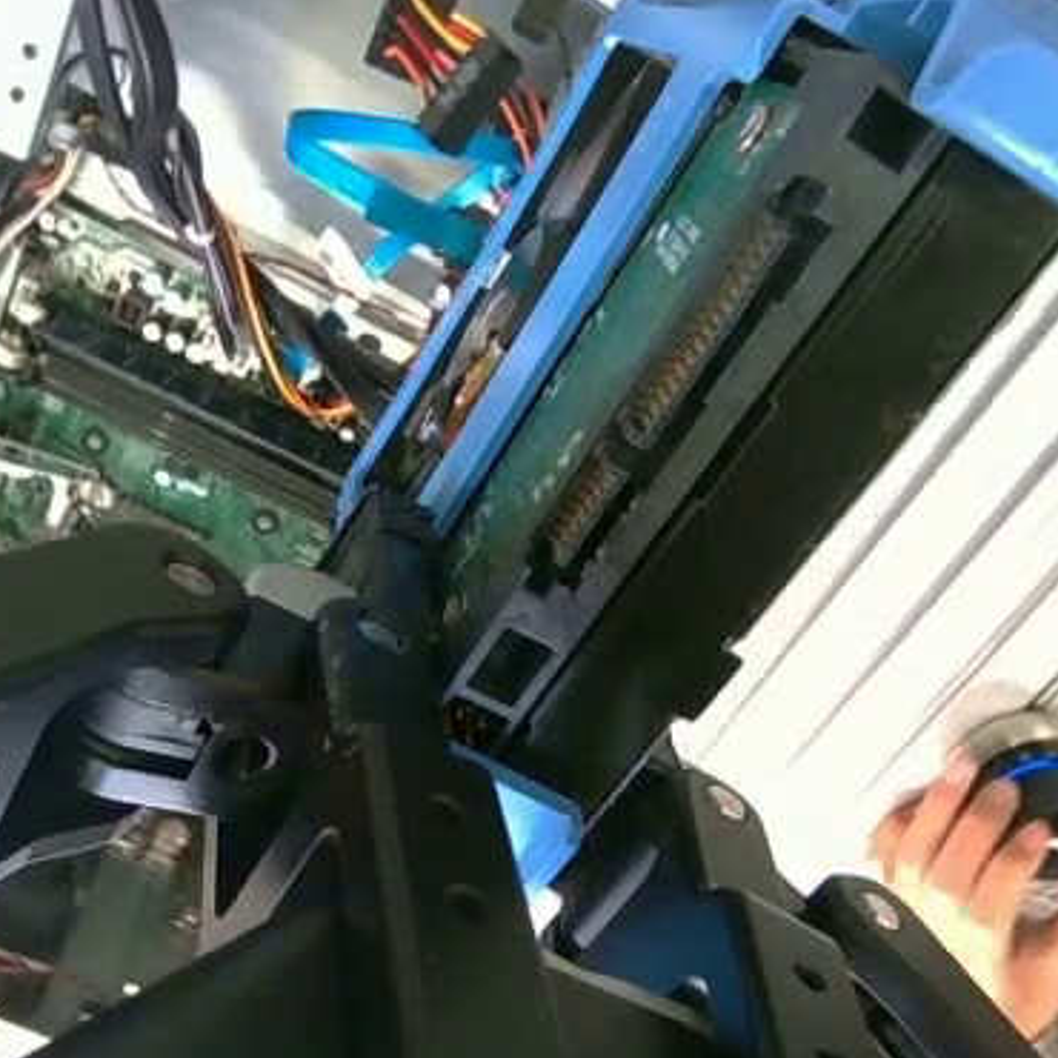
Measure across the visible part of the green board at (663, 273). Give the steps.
Physical size ≈ 6.6 cm
Opposite edges: (444, 615), (783, 88)
Apparent size = sqrt((783 - 444)^2 + (615 - 88)^2) = 627 px
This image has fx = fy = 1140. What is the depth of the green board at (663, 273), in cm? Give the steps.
Distance from the camera = focal length * physical size / apparent size = 1140 * 6.6 / 627 = 12.0 cm
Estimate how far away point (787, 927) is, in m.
0.103
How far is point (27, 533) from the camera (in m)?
0.481
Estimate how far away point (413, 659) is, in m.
0.122
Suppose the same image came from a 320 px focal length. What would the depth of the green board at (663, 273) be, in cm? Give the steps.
Distance from the camera = focal length * physical size / apparent size = 320 * 6.6 / 627 = 3.4 cm
